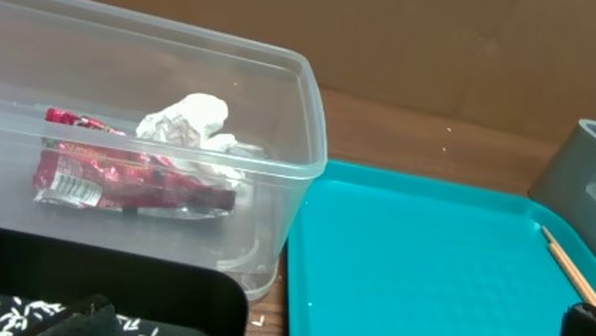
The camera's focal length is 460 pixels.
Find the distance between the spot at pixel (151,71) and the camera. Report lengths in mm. Roughly 402 millimeters.
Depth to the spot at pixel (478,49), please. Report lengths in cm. Roughly 59.8 centimeters.
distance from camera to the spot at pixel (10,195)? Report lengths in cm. Roughly 25.0 centimeters.
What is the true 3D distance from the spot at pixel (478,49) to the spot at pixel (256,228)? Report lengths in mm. Roughly 462 millimeters.
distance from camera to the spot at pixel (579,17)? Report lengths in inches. Roughly 22.7 inches.
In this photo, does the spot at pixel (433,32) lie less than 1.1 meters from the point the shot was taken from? Yep.
